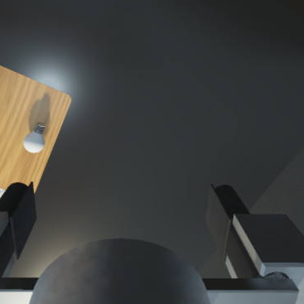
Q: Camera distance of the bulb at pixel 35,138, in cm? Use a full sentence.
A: The distance between the lens and the bulb at pixel 35,138 is 42.4 centimeters.
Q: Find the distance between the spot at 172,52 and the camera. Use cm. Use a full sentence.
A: The distance between the lens and the spot at 172,52 is 41.9 centimeters.
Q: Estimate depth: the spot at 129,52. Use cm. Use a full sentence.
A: The spot at 129,52 is at a depth of 41.3 centimeters.
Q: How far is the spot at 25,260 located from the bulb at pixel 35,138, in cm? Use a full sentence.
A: The distance separating the spot at 25,260 and the bulb at pixel 35,138 is roughly 25.7 centimeters.
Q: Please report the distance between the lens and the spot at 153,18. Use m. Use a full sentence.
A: From where the picture was taken, the spot at 153,18 is about 0.398 meters away.
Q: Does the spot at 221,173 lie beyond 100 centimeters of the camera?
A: no
